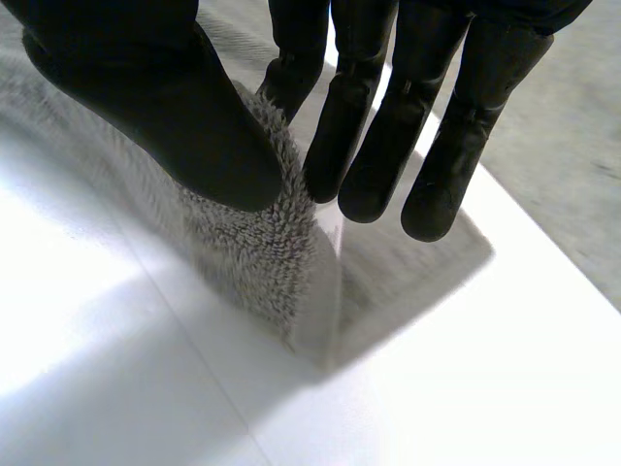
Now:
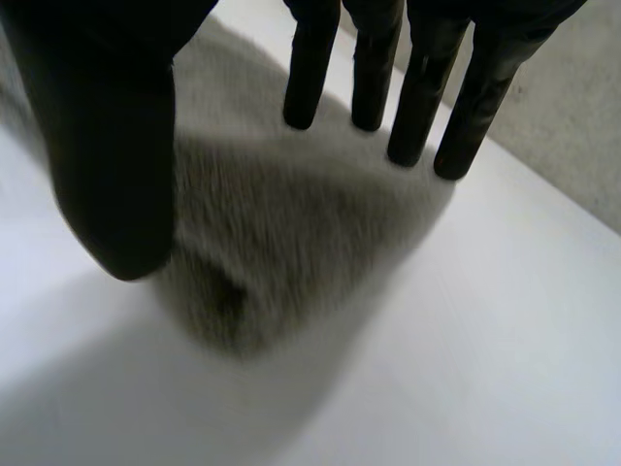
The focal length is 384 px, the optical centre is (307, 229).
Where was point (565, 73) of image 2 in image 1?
out of view
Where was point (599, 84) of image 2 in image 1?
out of view
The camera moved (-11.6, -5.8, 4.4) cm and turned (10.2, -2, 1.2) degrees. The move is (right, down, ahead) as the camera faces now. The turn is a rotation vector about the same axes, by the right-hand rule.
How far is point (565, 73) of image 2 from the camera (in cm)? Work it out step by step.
Same point in image 1: out of view, so can't triangulate
Estimated depth ~ 52.8 cm
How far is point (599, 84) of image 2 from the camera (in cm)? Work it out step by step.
Same point in image 1: out of view, so can't triangulate
Estimated depth ~ 50.7 cm
